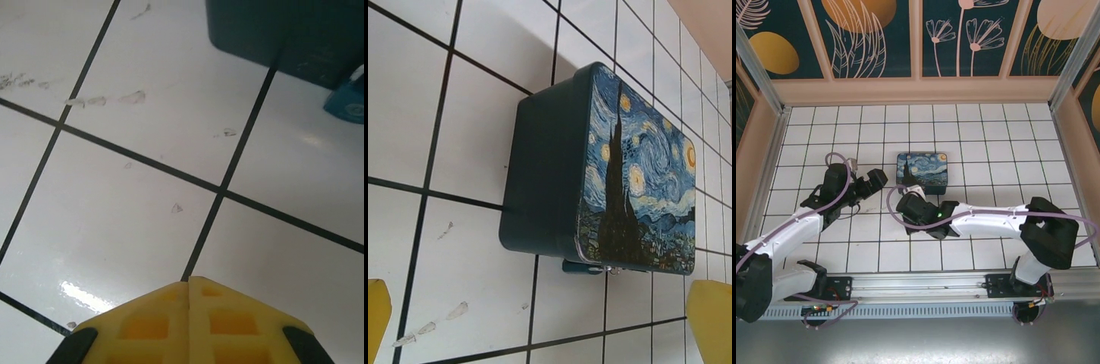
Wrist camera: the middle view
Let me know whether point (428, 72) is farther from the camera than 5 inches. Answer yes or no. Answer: Yes.
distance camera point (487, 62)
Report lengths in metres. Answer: Approximately 0.22 metres.
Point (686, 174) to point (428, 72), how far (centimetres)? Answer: 23 centimetres or so.
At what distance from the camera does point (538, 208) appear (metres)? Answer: Around 0.19 metres.
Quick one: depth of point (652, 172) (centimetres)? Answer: About 24 centimetres.
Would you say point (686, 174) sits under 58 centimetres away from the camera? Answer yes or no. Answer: Yes.
